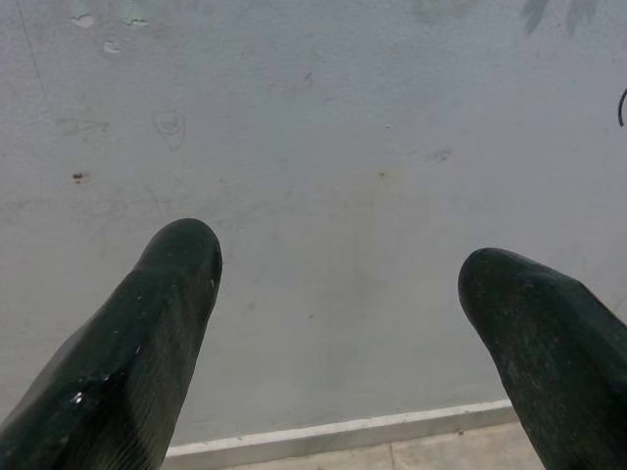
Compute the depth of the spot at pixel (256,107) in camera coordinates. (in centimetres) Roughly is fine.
About 42 cm from the camera.
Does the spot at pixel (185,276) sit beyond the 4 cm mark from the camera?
yes
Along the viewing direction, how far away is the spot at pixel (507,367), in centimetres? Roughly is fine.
About 8 cm.
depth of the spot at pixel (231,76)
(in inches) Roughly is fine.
It's 16 in away.
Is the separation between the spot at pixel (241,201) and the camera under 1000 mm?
yes
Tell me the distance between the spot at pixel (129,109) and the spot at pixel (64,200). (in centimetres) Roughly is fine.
Somewhere around 13 cm.
